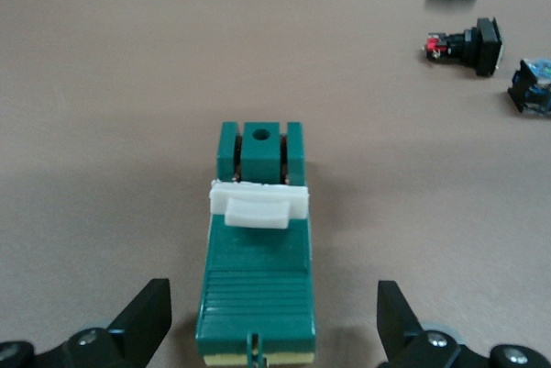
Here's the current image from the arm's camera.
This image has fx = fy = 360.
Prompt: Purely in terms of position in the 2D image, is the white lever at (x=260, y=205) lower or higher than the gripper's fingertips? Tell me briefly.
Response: The white lever at (x=260, y=205) is higher in the 2D image.

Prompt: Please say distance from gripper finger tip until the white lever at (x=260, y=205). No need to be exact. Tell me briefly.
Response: 2 in away.

